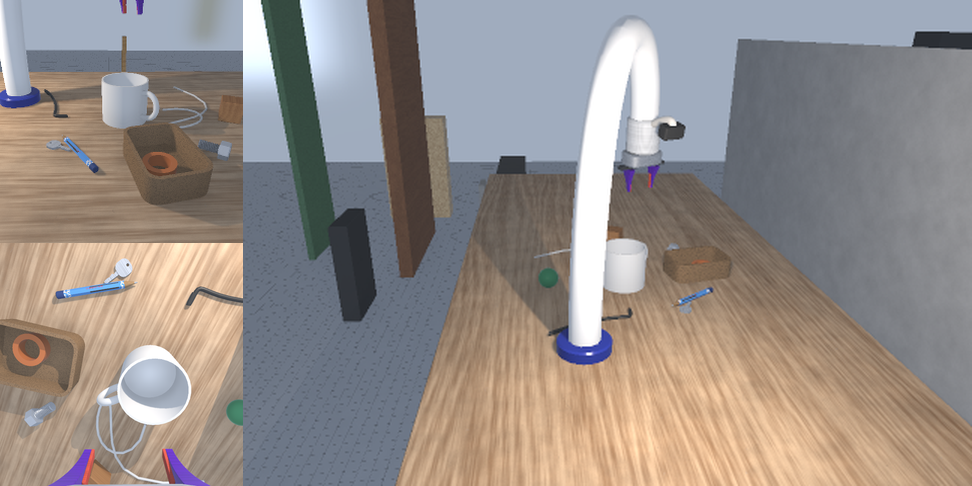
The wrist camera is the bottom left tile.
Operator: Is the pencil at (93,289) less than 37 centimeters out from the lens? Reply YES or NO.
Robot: YES
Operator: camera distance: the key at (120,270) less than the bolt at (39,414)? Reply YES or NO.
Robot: YES
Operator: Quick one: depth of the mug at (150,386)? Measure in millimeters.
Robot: 321 millimeters
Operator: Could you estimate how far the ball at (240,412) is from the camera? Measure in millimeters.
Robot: 287 millimeters
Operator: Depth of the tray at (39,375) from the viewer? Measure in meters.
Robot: 0.329 meters
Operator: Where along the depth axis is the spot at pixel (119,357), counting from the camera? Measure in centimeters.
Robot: 31.6 centimeters
